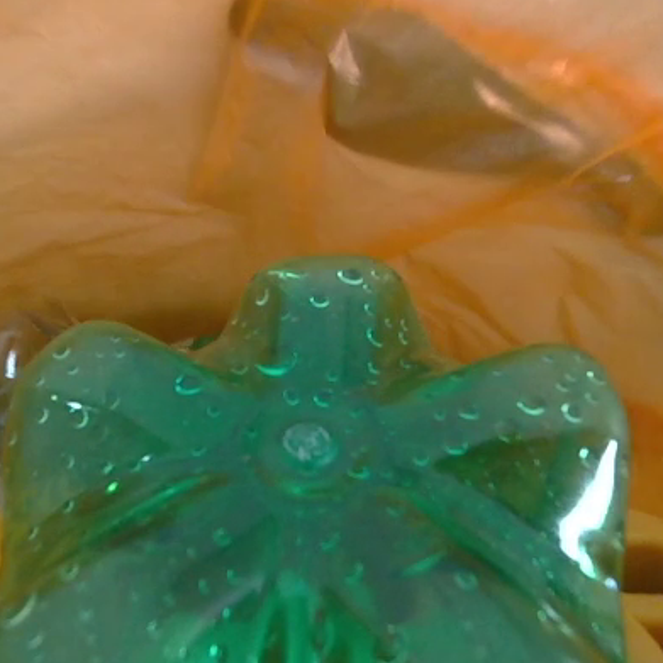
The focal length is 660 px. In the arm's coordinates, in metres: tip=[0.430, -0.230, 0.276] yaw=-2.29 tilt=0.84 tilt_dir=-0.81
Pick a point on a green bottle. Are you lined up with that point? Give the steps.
Green bottle: at (314, 490)
Where the gripper would land if lowered vertically: (293, 506)
Gap right in the picture ≈ -0.001 m
Gap up in the picture ≈ 0.000 m
Picture right, in the arm's axes = (cos(yaw), sin(yaw)) = (cos(-2.29), sin(-2.29)) = (-0.659, -0.752)
Picture up, in the arm's axes = (-sin(yaw), cos(yaw)) = (0.752, -0.659)
Move = gap right · picture right + gap up · picture up = -0.001 · (-0.659, -0.752) + 0.000 · (0.752, -0.659) = (0.001, 0.001) m
Target = tip + move = (0.430, -0.230) + (0.001, 0.001) = (0.431, -0.229) m
Distance to move = √(0.001² + 0.001²) = 0.001 m
Lined up (within 0.02 m)? 0.001 < 0.02, so yes
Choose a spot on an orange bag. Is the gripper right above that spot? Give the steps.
Orange bag: at (9, 117)
Where the gripper would land if lowered vertically: (293, 506)
Gap right in the picture ≈ -0.056 m
Gap up in the picture ≈ 0.075 m
Picture right, in the arm's axes = (cos(yaw), sin(yaw)) = (cos(-2.29), sin(-2.29)) = (-0.659, -0.752)
Picture up, in the arm's axes = (-sin(yaw), cos(yaw)) = (0.752, -0.659)
Move = gap right · picture right + gap up · picture up = -0.056 · (-0.659, -0.752) + 0.075 · (0.752, -0.659) = (0.093, -0.007) m
Target = tip + move = (0.430, -0.230) + (0.093, -0.007) = (0.523, -0.237) m
Distance to move = √(0.093² + (-0.007)²) = 0.093 m
Lined up (within 0.02 m)? 0.093 ≥ 0.02, so no
